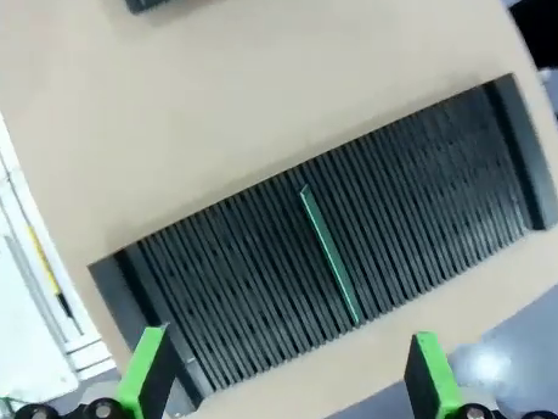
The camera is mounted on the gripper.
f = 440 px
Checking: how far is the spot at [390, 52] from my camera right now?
around 44.4 centimetres

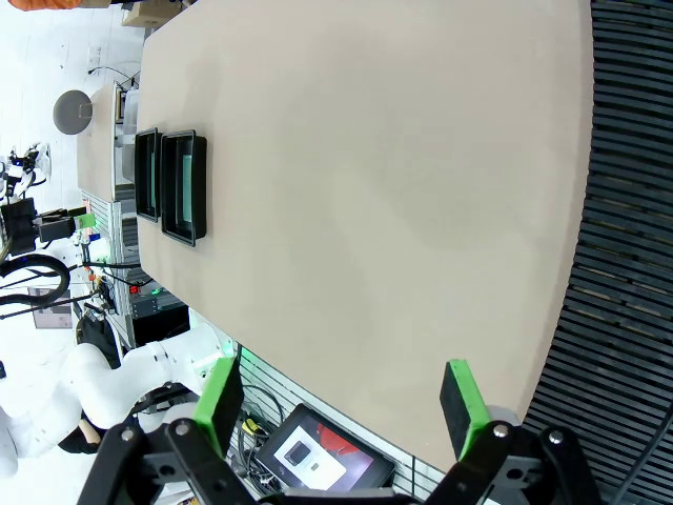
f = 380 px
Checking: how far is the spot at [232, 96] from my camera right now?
around 49.6 centimetres

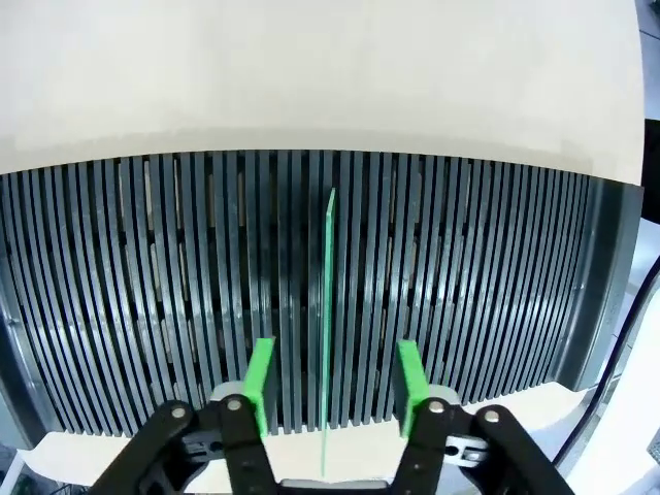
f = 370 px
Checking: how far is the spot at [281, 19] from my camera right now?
around 17.2 centimetres

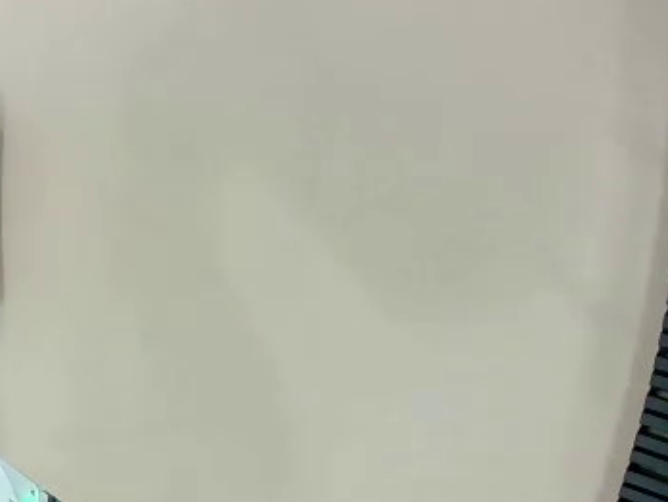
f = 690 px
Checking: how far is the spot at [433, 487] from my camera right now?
around 32.6 centimetres

